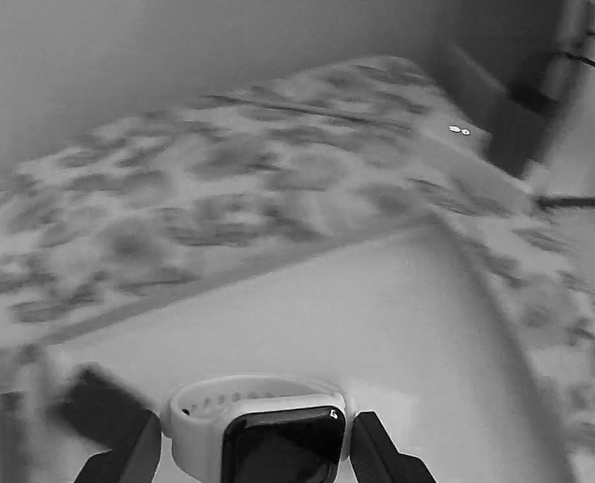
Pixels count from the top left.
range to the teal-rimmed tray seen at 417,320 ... 25 cm.
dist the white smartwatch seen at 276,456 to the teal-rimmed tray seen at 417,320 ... 18 cm.
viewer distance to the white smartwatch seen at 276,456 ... 9 cm.
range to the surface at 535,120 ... 25 cm.
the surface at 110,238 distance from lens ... 31 cm.
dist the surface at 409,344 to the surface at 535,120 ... 19 cm.
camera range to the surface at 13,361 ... 25 cm.
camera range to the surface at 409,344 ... 24 cm.
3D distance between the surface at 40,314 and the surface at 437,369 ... 30 cm.
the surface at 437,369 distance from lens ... 23 cm.
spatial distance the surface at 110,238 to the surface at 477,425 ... 31 cm.
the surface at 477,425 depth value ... 21 cm.
